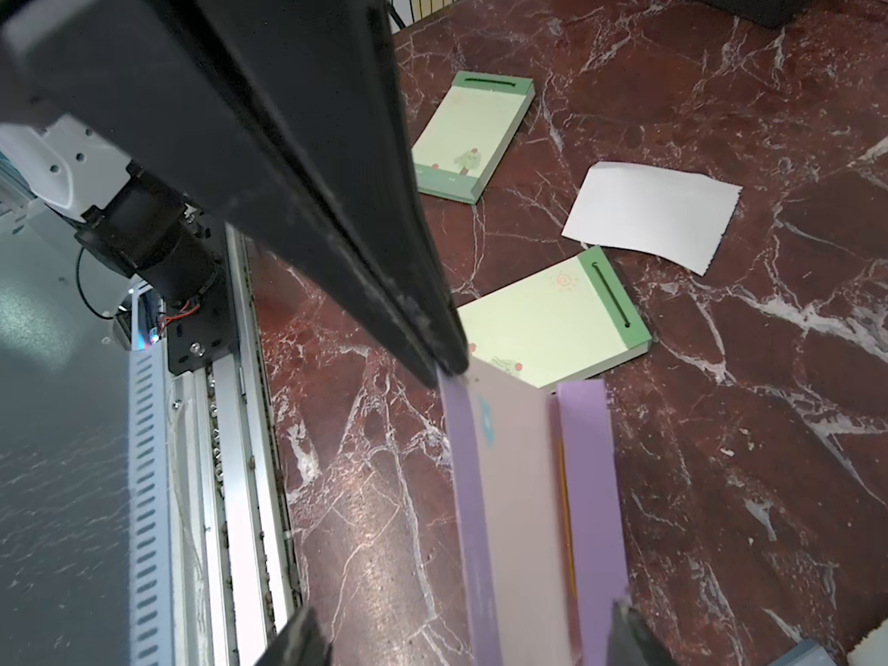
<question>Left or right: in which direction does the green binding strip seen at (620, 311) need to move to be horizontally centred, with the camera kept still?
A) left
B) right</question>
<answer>A)</answer>
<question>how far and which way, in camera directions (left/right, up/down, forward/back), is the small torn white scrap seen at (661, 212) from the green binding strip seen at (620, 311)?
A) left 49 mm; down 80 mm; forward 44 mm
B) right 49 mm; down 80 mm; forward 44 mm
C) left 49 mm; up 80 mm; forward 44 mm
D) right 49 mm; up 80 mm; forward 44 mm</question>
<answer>D)</answer>
